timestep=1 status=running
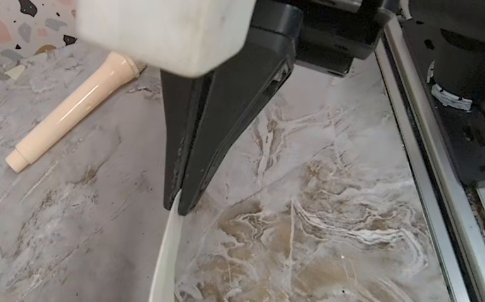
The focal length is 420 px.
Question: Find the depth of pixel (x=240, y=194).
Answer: 425 millimetres

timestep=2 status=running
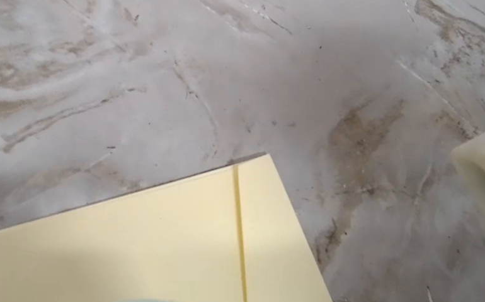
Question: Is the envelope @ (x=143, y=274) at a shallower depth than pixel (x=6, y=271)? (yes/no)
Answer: no

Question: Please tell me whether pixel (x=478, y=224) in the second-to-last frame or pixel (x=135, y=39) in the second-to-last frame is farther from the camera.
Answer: pixel (x=478, y=224) in the second-to-last frame

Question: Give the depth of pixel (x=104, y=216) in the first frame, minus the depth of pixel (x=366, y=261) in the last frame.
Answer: 261 millimetres

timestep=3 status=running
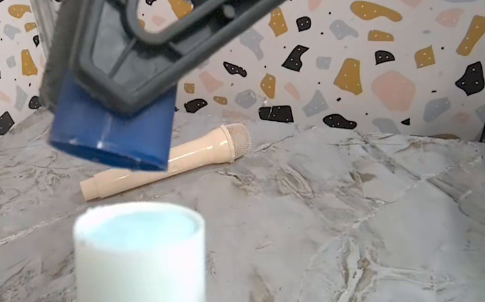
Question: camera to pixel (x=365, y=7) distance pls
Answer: 647 millimetres

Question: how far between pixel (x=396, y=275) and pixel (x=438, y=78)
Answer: 333 millimetres

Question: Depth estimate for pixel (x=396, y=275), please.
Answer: 438 millimetres

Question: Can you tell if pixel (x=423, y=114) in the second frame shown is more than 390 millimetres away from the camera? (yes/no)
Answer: no

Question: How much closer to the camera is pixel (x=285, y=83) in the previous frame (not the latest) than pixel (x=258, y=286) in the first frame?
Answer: 170 millimetres

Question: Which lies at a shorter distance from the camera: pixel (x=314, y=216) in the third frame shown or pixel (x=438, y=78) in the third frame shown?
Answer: pixel (x=314, y=216) in the third frame shown

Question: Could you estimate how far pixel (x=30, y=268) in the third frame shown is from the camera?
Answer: 434 millimetres

